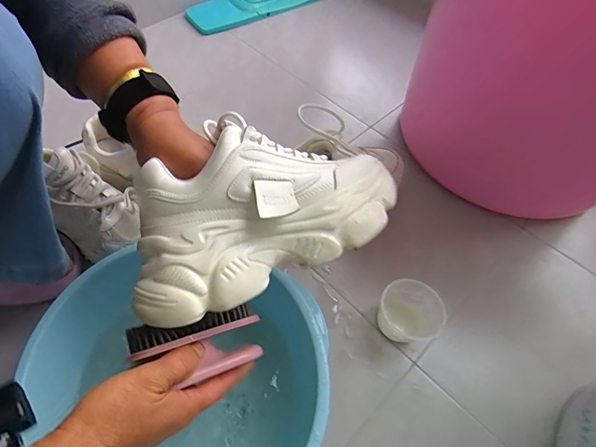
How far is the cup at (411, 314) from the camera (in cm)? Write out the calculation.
Edge pixels: (376, 313), (446, 313)
True span: about 8.9 cm
Apparent span = 446 - 376 = 70 px
Focal length: about 360 px
Depth = focal length * true span / apparent span = 360 * 8.9 / 70 = 45.8 cm
